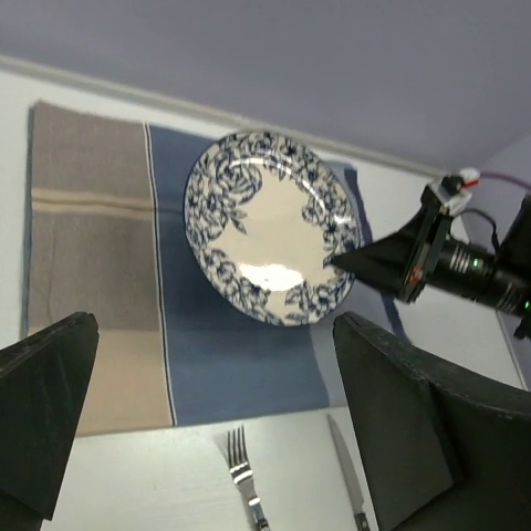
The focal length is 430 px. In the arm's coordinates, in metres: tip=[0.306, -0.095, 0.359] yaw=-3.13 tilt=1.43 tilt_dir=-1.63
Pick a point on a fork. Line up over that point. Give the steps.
Fork: at (240, 469)
Going straight down, the gripper lands at: (76, 447)
Offset right in the image ≈ 0.179 m
Offset up in the image ≈ -0.013 m
Image right, in the arm's axes = (cos(yaw), sin(yaw)) = (cos(-3.13), sin(-3.13)) = (-1.000, -0.012)
Image up, in the arm's axes = (-sin(yaw), cos(yaw)) = (0.012, -1.000)
Move = offset right * image right + offset up * image up = 0.179 * (-1.000, -0.012) + (-0.013) * (0.012, -1.000) = (-0.179, 0.011) m
Target = tip + move = (0.306, -0.095) + (-0.179, 0.011) = (0.127, -0.084) m
Distance to move = sqrt((-0.179)^2 + 0.011^2) = 0.179 m
Lined up before moving (within 0.02 m)? 0.179 >= 0.02, so no
